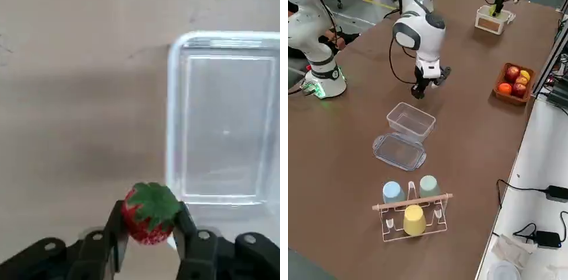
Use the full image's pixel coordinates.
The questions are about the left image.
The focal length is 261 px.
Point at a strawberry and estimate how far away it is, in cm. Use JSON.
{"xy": [150, 213], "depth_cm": 13.2}
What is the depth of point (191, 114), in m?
0.277
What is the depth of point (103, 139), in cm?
28.5
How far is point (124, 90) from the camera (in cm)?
27.1
